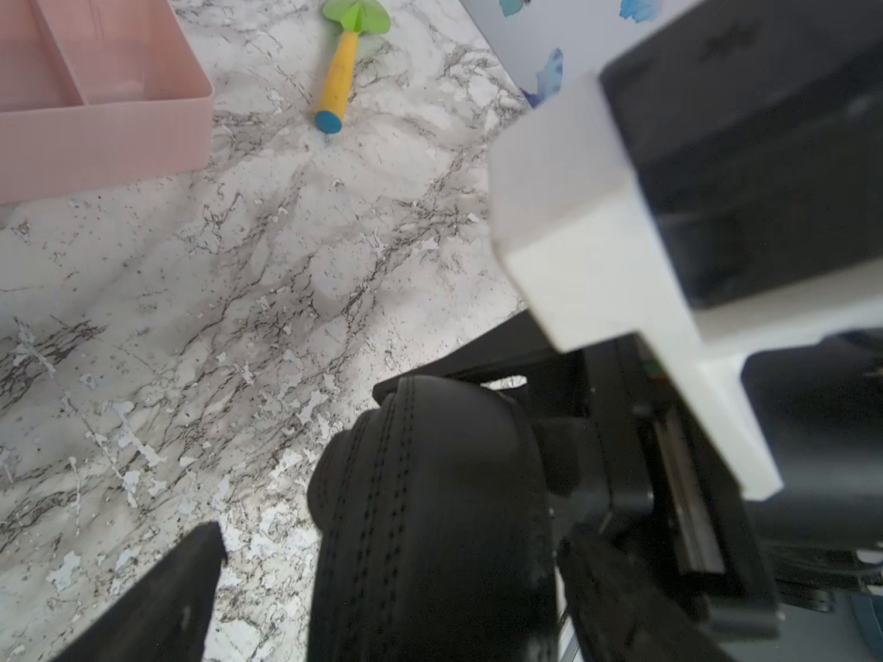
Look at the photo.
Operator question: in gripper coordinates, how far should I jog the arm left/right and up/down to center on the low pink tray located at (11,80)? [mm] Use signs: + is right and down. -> [-253, -102]
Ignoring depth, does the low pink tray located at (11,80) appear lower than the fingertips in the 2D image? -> no
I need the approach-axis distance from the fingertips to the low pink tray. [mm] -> 243
